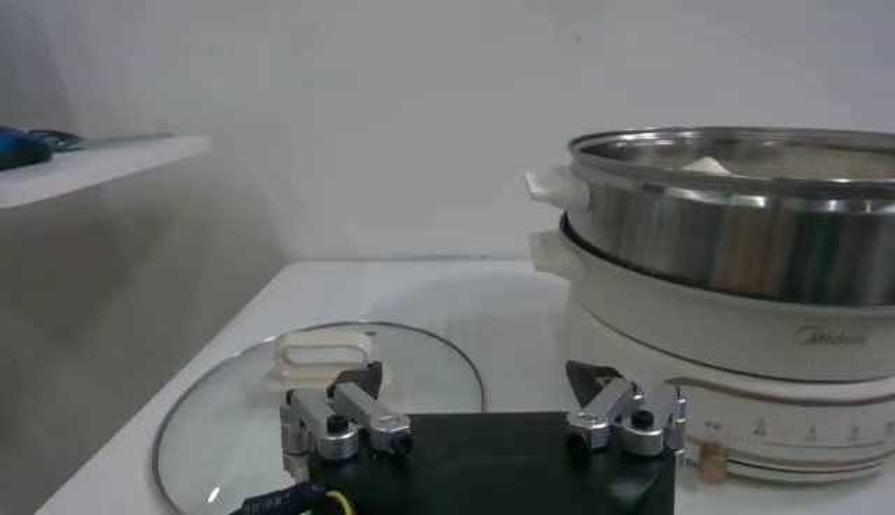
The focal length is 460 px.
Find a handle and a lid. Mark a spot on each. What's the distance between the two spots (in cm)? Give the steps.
Handle: pixel (557, 188), depth ≈ 36.1 cm
Lid: pixel (216, 452), depth ≈ 36.7 cm
Difference in the image plane ≈ 34.5 cm
Depth difference = 36.7 - 36.1 = 0.6 cm
Straight-line distance = √(difference in the image plane² + depth difference²) = √(34.5² + 0.6²) = 34.5 cm
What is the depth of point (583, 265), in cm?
36.7
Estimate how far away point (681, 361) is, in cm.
31.6
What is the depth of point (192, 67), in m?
0.664
